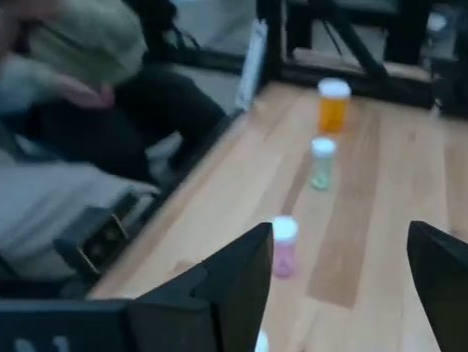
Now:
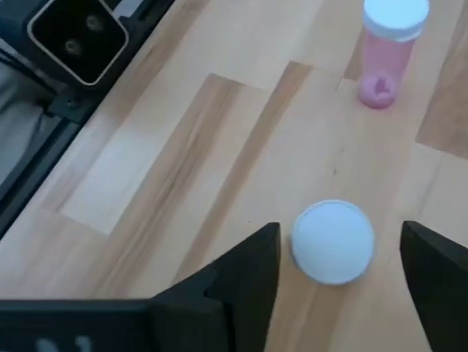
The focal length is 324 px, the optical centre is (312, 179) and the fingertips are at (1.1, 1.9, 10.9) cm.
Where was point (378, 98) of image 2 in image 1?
[282, 270]
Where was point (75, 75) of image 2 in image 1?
[92, 267]
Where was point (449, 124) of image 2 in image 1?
[324, 284]
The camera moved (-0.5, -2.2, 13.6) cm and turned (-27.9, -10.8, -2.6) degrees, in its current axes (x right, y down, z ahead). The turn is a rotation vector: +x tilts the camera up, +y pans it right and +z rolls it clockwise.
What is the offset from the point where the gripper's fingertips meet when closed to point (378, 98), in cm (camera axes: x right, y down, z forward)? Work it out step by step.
Same point in image 1: (282, 270)
Lens distortion: small
Without the rotation = (282, 270) rotated by (27.9, 10.8, 2.6) degrees = (344, 108)
Parallax in x = 344 − 378 = -34 px
Pixels from centre = 344 − 312 = 32 px
Depth = (focal length × move right − pixels from centre × move ahead) ÷ parallax = (324 × (-0.5) − 32 × 13.6) ÷ (-34) = (-162 − 435.2) ÷ (-34) = -597.2 ÷ (-34) = 17.6 cm
Right of the camera = (x − centre x) × depth ÷ focal length = (378 − 312) × 17.6 ÷ 324 = 3.6 cm
Down from the camera = (y − centre y) × depth ÷ focal length = (98 − 179) × 17.6 ÷ 324 = -4.4 cm
Offset = (right, down, depth) − fingertips = (3.6, -4.4, 17.6) − (1.1, 1.9, 10.9) = (2.5, -6.3, 6.7) cm
Between the fingers? no
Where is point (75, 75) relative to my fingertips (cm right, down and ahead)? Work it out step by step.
Same point in image 1: (92, 267)
Lens distortion: small
Without the rotation = (92, 267) rotated by (27.9, 10.8, 2.6) degrees = (173, 97)
Parallax in x = 173 − 75 = 98 px
Pixels from centre = 173 − 312 = -139 px
Depth = (focal length × move right − pixels from centre × move ahead) ÷ parallax = (324 × (-0.5) − (-139) × 13.6) ÷ 98 = (-162 − (-1890.4)) ÷ 98 = 1728.4 ÷ 98 = 17.6 cm
Right of the camera ≈ -13.0 cm
Down from the camera ≈ -5.8 cm
Offset = (right, down, depth) − fingertips = (-13.0, -5.8, 17.6) − (1.1, 1.9, 10.9) = (-14.1, -7.7, 6.7) cm
Between the fingers? no
